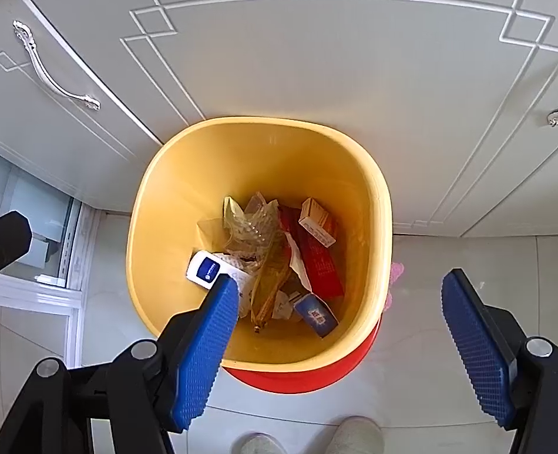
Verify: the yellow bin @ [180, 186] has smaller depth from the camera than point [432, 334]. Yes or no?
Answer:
yes
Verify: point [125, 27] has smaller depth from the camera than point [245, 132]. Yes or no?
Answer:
yes
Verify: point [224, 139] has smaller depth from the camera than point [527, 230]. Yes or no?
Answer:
yes
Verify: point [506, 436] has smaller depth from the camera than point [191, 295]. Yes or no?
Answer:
no
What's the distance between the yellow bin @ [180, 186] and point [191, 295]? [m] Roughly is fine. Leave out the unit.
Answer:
0.12
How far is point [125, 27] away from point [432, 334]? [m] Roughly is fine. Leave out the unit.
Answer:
0.71
